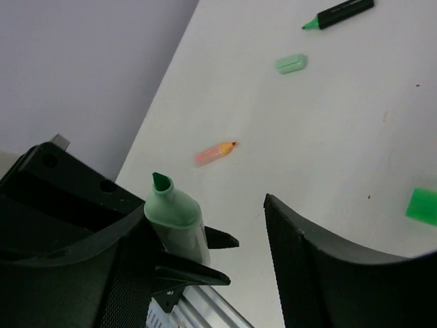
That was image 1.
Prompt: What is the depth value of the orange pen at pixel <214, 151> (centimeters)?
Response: 46.7 centimeters

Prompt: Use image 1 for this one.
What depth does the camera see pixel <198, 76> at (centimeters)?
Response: 58.3 centimeters

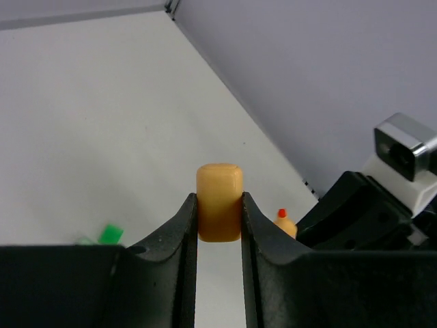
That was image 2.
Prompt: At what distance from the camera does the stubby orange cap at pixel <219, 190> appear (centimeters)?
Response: 13.1 centimeters

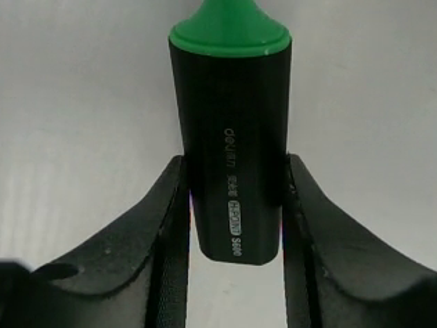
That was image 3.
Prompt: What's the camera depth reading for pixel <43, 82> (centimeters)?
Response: 16.2 centimeters

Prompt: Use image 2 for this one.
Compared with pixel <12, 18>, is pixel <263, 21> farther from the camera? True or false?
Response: True

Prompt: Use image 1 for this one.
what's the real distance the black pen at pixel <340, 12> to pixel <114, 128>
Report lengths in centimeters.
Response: 55.6 centimeters

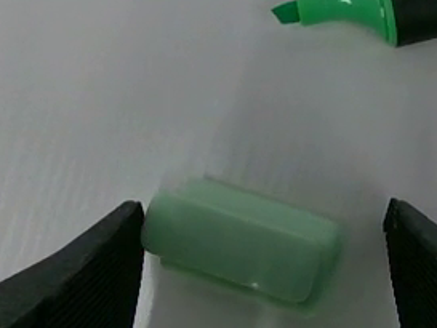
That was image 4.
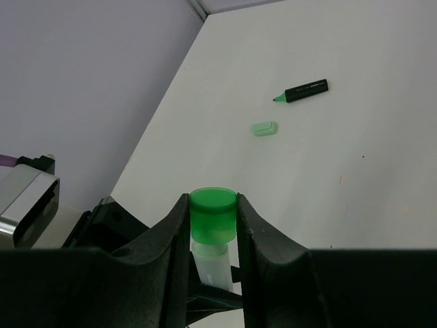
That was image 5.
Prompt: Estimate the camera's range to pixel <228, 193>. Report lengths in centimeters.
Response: 14.7 centimeters

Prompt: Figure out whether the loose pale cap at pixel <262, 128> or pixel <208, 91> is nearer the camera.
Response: The loose pale cap at pixel <262, 128>

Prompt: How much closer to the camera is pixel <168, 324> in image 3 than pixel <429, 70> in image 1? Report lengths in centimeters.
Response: 20.6 centimeters

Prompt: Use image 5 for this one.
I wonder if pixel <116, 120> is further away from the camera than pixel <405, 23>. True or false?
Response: True

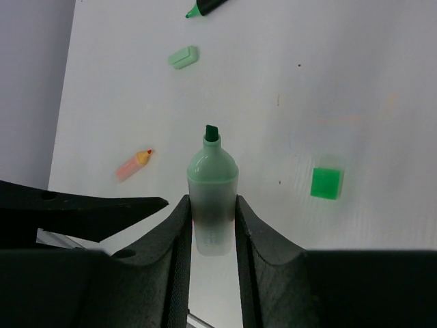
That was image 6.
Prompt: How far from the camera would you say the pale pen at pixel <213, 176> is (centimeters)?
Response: 11.7 centimeters

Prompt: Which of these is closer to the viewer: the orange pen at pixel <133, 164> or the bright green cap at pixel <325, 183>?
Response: The bright green cap

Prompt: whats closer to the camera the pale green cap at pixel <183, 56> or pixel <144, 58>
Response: The pale green cap at pixel <183, 56>

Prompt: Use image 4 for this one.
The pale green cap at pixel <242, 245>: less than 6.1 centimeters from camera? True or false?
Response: False

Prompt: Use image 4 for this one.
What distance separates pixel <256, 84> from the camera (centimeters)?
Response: 15.9 centimeters

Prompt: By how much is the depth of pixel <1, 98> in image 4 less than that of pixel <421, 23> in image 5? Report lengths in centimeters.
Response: 25.0 centimeters

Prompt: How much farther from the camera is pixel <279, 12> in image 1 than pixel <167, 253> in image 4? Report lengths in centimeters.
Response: 33.4 centimeters

